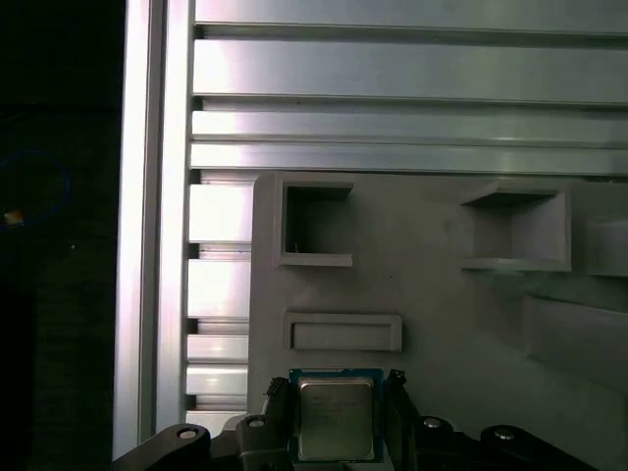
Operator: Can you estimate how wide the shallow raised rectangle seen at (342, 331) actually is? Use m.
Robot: 0.019
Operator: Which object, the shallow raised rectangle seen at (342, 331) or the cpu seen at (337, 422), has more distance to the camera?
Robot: shallow raised rectangle
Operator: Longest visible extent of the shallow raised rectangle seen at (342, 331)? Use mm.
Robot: 55
